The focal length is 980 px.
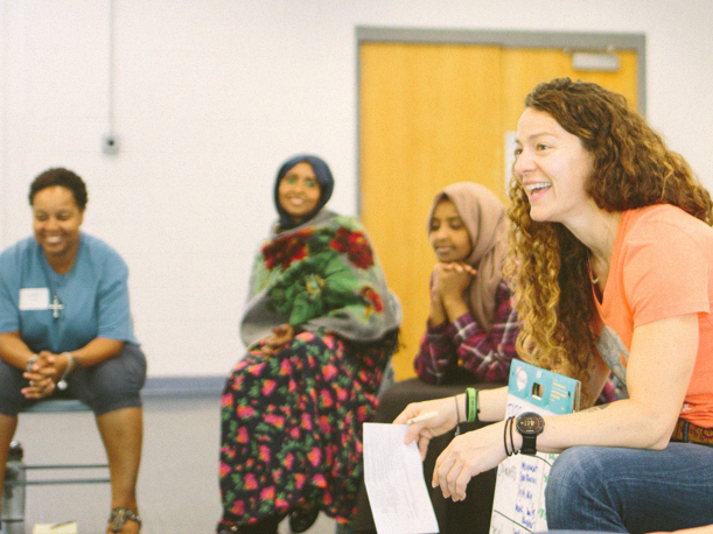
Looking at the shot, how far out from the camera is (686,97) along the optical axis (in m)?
6.65

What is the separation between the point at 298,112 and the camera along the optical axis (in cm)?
611

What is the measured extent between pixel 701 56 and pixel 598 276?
5558 mm

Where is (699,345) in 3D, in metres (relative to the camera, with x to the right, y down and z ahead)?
(0.50, 0.12, 1.45)

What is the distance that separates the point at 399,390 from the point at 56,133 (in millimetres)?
3892

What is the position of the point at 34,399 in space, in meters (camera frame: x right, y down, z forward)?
(-0.99, 0.41, 2.98)

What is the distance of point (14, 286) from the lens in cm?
310

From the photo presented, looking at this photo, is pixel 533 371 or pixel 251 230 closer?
pixel 533 371

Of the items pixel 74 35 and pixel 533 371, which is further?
pixel 74 35

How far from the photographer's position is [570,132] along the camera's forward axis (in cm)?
157

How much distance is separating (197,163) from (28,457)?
2457 mm

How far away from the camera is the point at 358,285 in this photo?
10.4ft

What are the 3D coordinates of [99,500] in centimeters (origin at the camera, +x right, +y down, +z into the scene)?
(-91, 83, 344)

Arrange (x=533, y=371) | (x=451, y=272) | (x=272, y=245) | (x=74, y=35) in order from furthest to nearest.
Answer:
(x=74, y=35) > (x=272, y=245) > (x=451, y=272) > (x=533, y=371)

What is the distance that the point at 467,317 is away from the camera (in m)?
2.63

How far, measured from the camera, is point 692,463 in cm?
135

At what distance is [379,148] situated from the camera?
20.3 feet

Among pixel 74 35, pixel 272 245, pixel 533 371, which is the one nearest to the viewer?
pixel 533 371

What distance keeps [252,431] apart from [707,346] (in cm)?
175

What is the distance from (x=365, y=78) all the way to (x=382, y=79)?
10 cm

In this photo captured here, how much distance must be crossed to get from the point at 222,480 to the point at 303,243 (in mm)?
868

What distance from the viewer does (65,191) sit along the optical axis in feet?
10.3

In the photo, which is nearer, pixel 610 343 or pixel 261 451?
pixel 610 343
